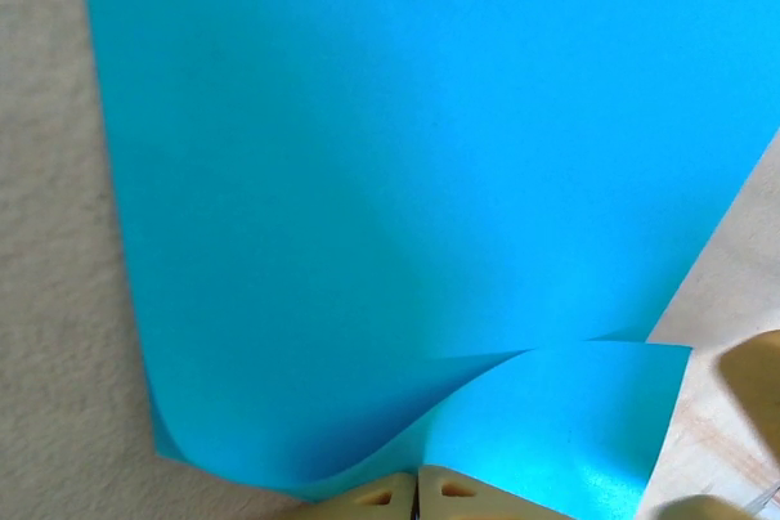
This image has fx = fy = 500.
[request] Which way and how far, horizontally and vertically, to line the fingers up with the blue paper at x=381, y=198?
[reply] 0.4 cm left, 5.8 cm up.
